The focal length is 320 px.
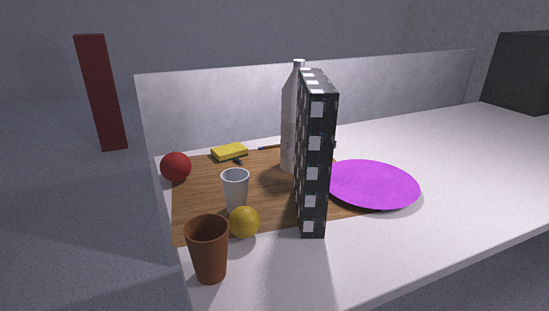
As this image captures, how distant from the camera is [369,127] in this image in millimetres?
1250

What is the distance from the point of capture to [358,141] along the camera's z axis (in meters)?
1.132

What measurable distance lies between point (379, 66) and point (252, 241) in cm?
119.0

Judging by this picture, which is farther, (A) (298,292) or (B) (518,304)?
(B) (518,304)

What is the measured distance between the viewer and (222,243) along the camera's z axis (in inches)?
20.77

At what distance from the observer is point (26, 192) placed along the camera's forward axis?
6.732ft

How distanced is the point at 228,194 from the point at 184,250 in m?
0.150

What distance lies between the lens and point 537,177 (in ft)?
3.021

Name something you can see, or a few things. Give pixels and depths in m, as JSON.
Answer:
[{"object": "box", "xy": [314, 149], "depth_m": 0.582}, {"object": "cup", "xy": [208, 252], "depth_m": 0.520}, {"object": "plate", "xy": [373, 184], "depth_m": 0.864}]

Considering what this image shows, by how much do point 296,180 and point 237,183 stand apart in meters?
0.152

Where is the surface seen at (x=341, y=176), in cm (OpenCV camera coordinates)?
(18.9, 5.9, 90.0)

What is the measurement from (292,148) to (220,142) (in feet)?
1.772

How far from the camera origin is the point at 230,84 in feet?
4.142

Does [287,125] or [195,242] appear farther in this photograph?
[287,125]

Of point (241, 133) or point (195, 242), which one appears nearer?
point (195, 242)

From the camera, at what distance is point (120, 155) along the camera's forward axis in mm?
2532

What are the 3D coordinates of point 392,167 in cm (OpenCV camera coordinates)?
(34.3, 3.5, 92.8)

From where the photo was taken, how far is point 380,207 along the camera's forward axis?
755 mm
